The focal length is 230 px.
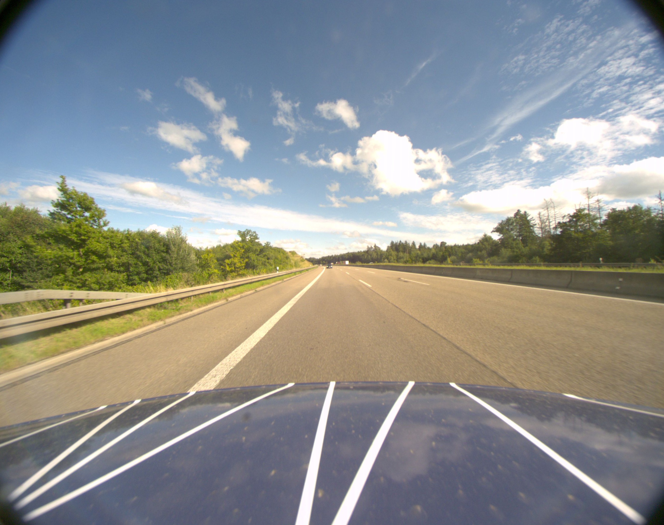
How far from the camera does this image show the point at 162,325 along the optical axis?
6.65 metres

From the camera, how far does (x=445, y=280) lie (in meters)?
17.6

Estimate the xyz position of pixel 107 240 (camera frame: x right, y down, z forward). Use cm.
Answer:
(-1136, -124, 1171)

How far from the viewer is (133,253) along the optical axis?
39286 millimetres

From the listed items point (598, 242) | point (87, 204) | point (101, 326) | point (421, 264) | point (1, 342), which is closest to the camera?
point (1, 342)

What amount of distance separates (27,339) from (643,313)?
45.8ft

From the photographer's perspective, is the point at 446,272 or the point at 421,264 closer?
the point at 446,272

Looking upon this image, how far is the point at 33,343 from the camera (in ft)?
15.2

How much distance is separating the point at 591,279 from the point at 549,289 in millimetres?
1601

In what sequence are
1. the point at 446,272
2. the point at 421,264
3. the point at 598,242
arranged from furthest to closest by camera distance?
the point at 598,242 → the point at 421,264 → the point at 446,272

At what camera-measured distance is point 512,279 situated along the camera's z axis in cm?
1403

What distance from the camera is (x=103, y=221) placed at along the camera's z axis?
441 inches

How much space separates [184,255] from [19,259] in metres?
16.8

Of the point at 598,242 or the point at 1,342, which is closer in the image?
the point at 1,342

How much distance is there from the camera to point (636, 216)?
52488mm

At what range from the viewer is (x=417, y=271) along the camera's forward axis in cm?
2942

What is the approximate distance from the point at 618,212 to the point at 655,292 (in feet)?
241

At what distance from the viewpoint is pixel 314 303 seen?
9586mm

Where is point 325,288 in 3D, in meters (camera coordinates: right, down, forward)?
(-0.49, 1.50, 15.40)

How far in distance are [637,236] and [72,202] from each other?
95202 millimetres

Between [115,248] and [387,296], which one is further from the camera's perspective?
[115,248]

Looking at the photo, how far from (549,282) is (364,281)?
10763mm

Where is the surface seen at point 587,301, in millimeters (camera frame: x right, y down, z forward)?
(8865, 1272, 8126)
